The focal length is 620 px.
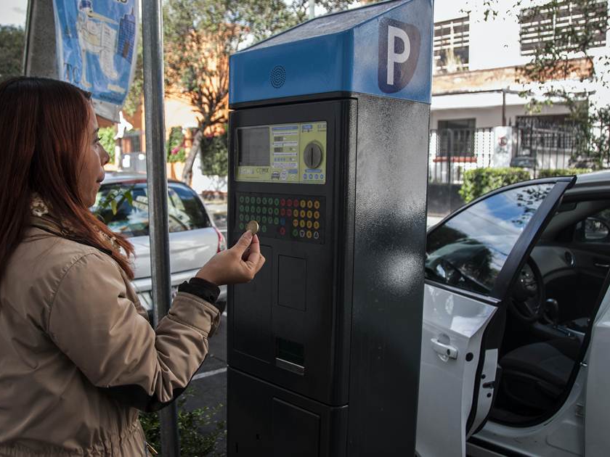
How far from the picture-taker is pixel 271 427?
2.25 meters

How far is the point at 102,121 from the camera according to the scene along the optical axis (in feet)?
13.5

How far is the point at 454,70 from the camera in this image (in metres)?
18.8

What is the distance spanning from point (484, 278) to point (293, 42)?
154 cm

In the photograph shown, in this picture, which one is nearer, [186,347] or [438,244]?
[186,347]

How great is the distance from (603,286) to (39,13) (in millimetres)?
3589

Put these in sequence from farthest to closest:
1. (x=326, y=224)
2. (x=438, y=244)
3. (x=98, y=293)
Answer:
(x=438, y=244) → (x=326, y=224) → (x=98, y=293)

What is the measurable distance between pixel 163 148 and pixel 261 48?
48cm

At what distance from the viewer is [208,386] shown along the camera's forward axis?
470 cm

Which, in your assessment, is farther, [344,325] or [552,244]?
[552,244]

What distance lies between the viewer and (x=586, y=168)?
13025 millimetres

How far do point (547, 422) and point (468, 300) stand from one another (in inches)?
22.8

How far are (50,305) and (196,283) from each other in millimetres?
348

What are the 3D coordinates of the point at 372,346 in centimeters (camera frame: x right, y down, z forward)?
(23, 40, 211)

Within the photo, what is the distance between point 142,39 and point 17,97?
2.72 ft

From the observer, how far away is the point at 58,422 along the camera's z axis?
131cm

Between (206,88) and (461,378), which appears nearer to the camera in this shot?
(461,378)

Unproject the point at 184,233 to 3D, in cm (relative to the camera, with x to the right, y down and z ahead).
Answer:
(-109, 4, 562)

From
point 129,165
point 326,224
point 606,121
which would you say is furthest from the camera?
point 129,165

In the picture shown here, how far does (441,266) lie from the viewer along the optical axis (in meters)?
3.24

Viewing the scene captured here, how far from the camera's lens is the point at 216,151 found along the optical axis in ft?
71.0

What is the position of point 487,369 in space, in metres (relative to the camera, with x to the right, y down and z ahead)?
(0.77, 0.59, 2.63)

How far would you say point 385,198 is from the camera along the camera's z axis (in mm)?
2084
